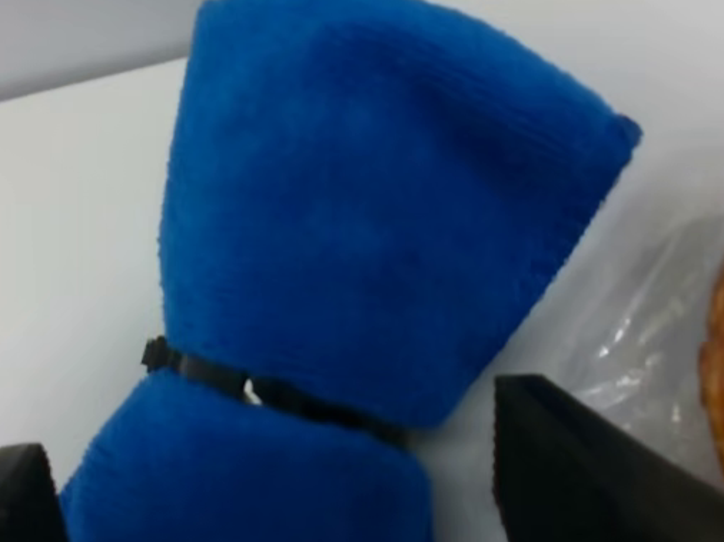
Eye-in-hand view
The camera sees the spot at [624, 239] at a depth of 19.7 cm.
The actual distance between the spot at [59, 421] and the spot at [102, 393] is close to 1.7 cm.
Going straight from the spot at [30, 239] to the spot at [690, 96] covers 21.3 cm.
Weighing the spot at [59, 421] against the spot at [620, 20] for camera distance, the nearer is the spot at [620, 20].
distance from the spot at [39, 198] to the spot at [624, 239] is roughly 20.2 cm
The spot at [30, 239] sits 29.5 cm from the camera.
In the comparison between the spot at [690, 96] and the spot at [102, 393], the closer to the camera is the spot at [690, 96].
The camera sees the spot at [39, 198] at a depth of 30.1 cm.
